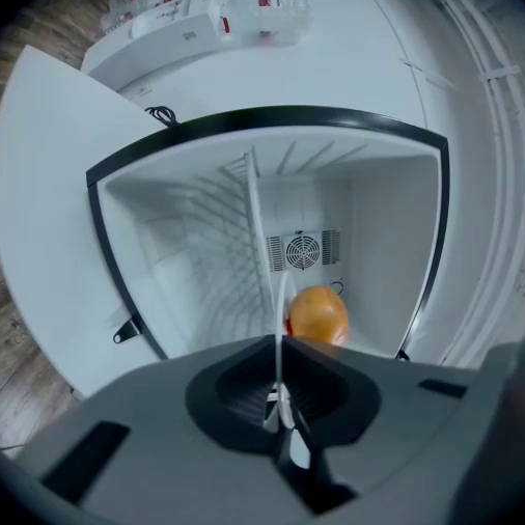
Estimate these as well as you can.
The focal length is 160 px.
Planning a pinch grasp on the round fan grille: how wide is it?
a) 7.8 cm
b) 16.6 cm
a
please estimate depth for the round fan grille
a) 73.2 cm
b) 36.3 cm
b
